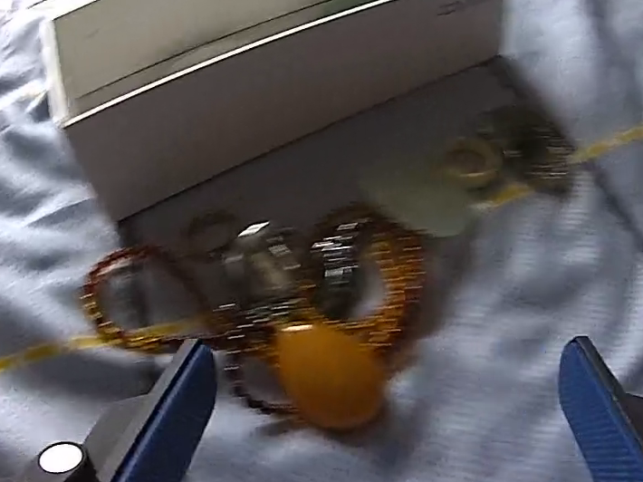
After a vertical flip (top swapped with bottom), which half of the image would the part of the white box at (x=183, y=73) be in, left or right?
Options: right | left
left
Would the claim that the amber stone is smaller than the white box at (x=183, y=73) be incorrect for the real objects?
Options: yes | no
no
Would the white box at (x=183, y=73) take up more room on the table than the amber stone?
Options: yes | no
yes
